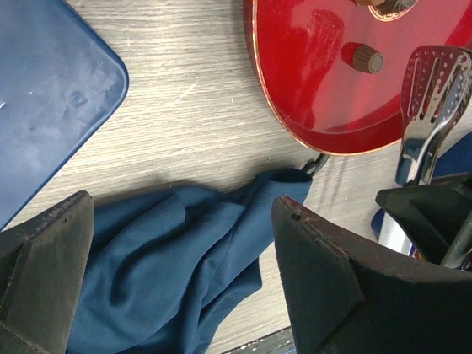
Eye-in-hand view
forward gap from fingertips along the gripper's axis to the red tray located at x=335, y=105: 163 mm
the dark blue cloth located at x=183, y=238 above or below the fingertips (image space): below
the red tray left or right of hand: right
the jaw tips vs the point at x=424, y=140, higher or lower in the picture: lower
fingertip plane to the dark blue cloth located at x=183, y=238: 51 mm
